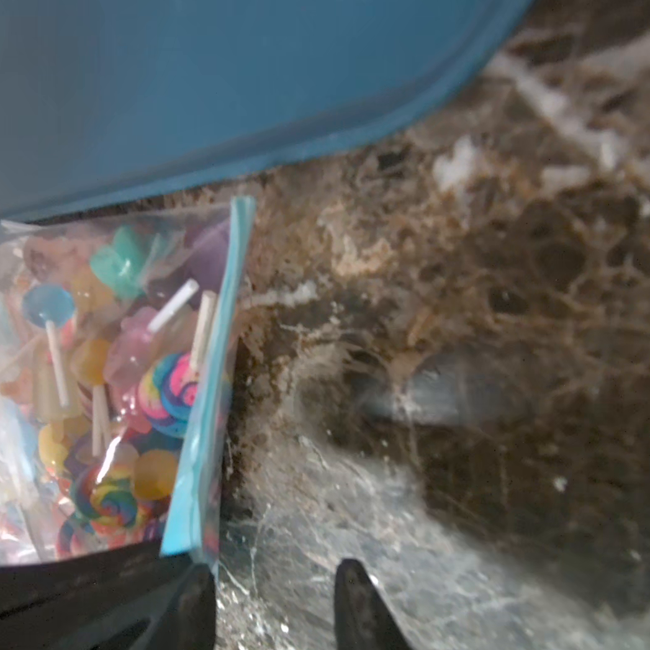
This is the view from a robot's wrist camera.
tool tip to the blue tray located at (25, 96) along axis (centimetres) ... 10.6
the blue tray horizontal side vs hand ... left
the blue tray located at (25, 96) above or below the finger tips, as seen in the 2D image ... above
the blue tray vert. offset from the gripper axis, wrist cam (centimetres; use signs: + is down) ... -9.6
